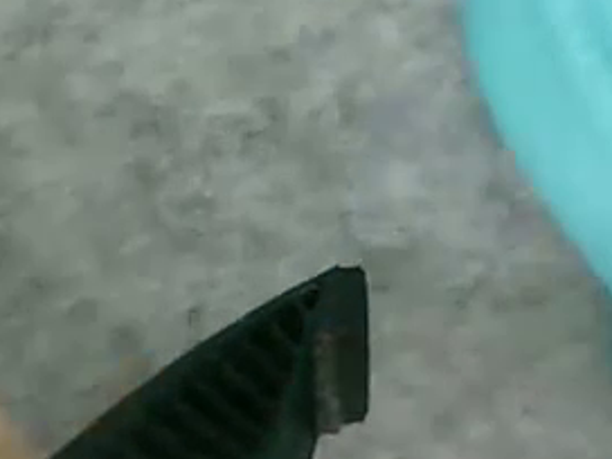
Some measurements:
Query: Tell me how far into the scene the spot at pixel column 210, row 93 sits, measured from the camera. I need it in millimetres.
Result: 118
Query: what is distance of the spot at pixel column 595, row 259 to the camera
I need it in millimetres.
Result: 118
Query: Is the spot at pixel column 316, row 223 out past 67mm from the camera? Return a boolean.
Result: true
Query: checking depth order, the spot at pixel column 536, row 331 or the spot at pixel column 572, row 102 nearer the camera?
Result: spot at pixel column 572, row 102
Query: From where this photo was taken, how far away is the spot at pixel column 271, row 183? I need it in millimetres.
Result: 123
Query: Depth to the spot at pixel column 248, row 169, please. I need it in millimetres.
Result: 122
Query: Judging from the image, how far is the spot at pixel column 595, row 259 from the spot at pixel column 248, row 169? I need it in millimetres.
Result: 43
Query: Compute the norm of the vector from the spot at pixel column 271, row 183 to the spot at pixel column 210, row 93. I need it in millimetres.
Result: 13
